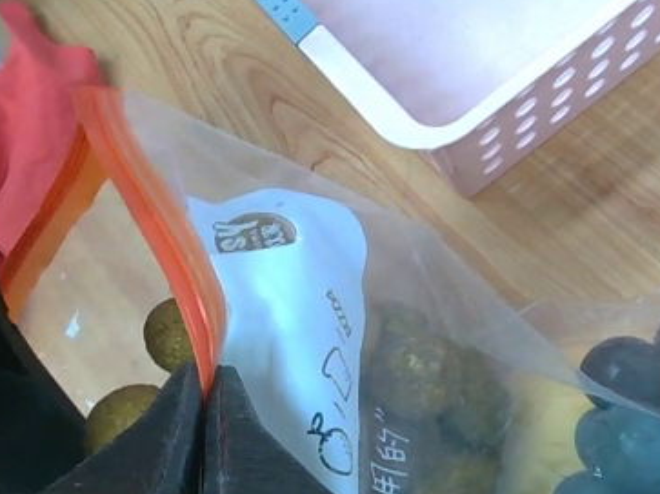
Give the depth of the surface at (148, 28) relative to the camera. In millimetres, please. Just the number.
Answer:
375
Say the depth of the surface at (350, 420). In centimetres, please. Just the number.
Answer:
13.6
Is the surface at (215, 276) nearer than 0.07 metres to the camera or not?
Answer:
No.
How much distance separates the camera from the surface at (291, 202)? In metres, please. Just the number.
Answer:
0.162
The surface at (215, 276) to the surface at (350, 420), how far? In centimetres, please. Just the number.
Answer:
3.8
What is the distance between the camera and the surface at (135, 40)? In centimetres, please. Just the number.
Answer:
37.5
